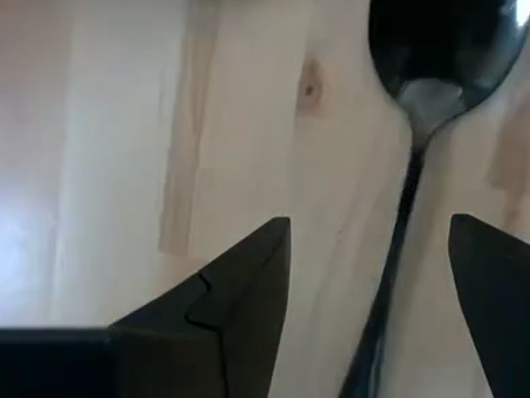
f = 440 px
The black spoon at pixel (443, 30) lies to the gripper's right.
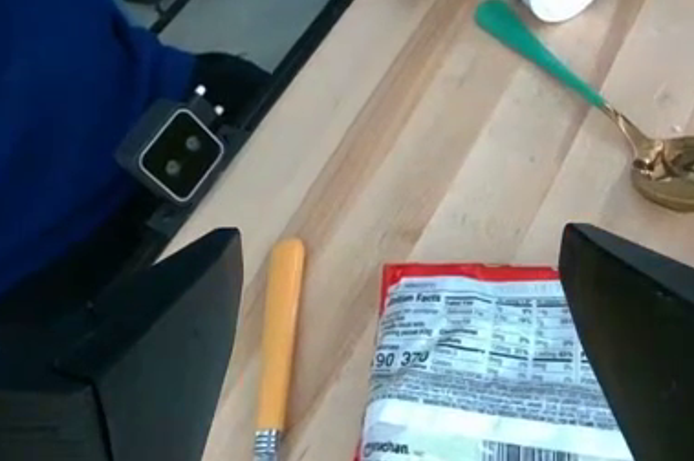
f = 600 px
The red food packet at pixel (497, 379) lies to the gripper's right.
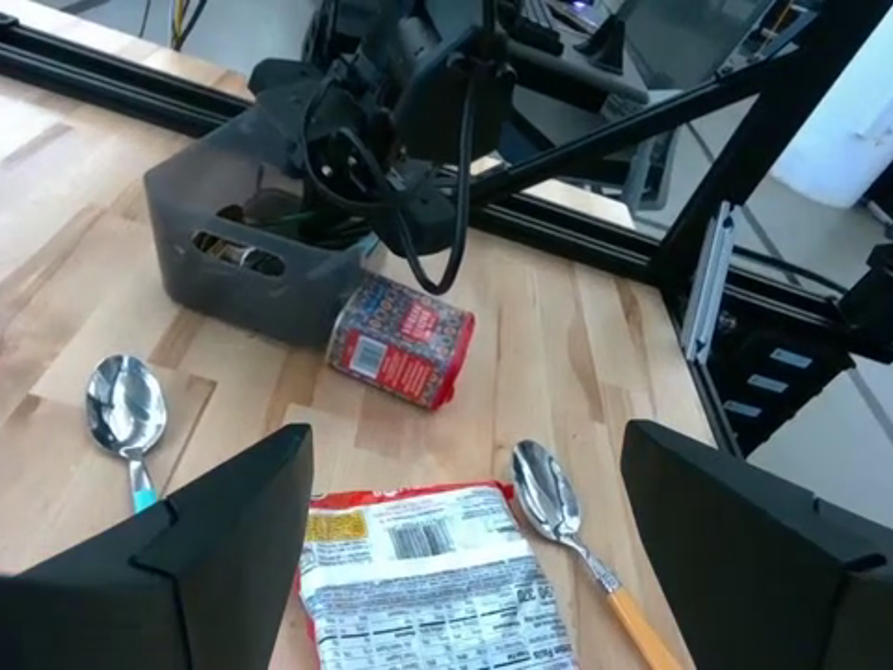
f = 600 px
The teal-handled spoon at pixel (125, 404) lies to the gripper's left.
